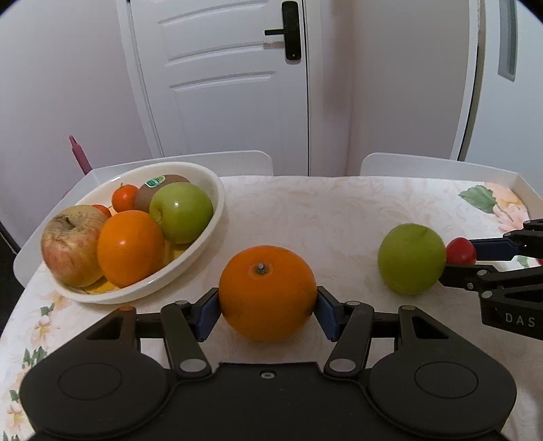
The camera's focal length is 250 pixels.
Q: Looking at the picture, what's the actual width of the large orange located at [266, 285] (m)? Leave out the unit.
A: 0.052
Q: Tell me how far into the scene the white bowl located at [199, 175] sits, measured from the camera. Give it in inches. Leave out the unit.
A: 10.5
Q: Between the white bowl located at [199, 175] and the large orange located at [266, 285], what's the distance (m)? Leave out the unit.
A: 0.185
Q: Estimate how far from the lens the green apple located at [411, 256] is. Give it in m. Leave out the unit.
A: 0.148
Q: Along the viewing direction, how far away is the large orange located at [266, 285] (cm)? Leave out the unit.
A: 12.3
